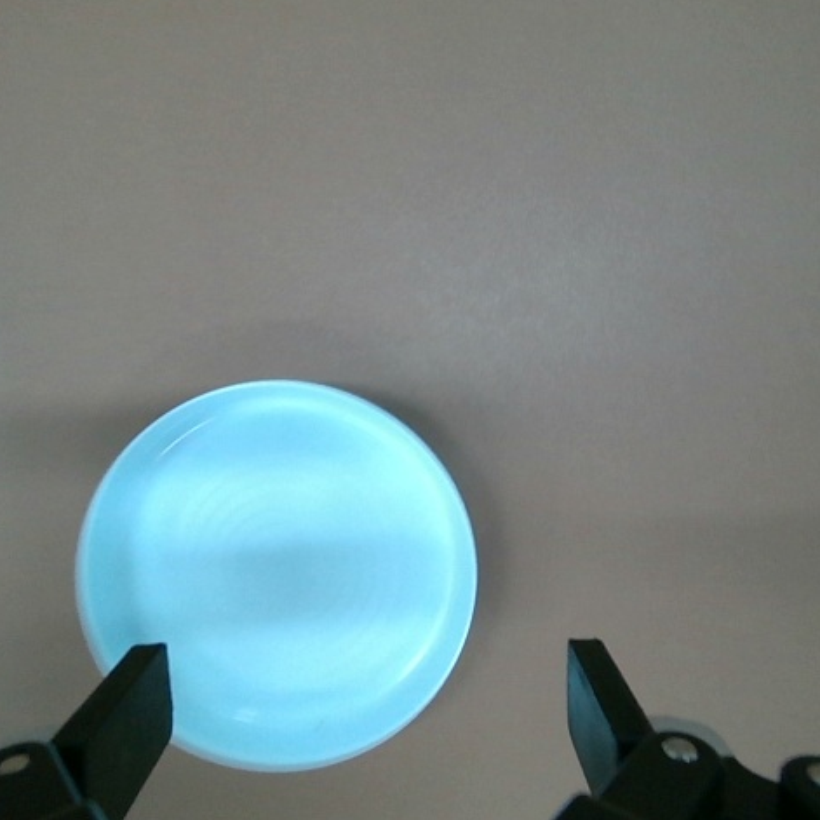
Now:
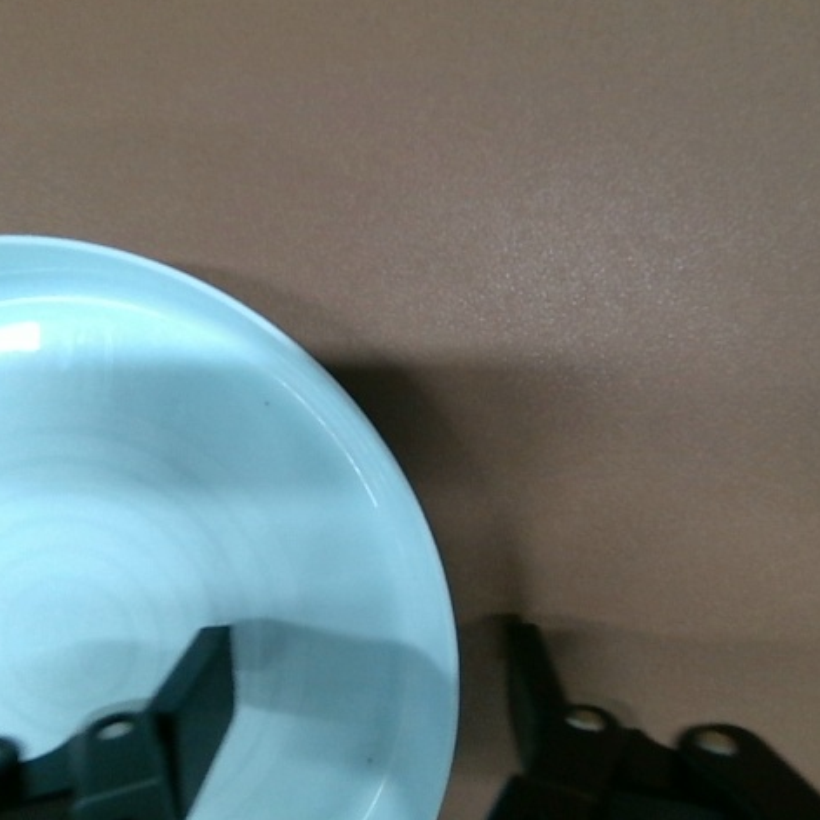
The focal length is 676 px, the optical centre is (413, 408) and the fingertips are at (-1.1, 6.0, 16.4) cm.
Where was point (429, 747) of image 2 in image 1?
[467, 597]
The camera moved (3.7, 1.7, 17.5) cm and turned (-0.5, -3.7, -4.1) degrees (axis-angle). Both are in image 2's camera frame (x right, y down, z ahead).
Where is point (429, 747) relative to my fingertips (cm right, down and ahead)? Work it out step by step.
Same point in image 1: (467, 597)
Lens distortion: small
With the camera's turn undone = (467, 597) rotated by (0.5, 3.7, 4.1) degrees = (497, 597)
Shift in y = 597 − 747 = -150 px
Pixels from centre = 597 − 408 = 189 px
Depth = (focal length × move down − pixels from centre × move ahead) / shift = (676 × 1.7 − 189 × 17.5) / (-150) = (1149.2 − 3307.5) / (-150) = -2158.3 / (-150) = 14.4 cm
Right of the camera = (x − centre x) × depth / focal length = (429 − 413) × 14.4 / 676 = 0.3 cm
Down from the camera = (y − centre y) × depth / focal length = (747 − 408) × 14.4 / 676 = 7.2 cm
Offset = (right, down, depth) − fingertips = (0.3, 7.2, 14.4) − (-1.1, 6.0, 16.4) = (1.4, 1.2, -2.0) cm
Between the fingers? maybe
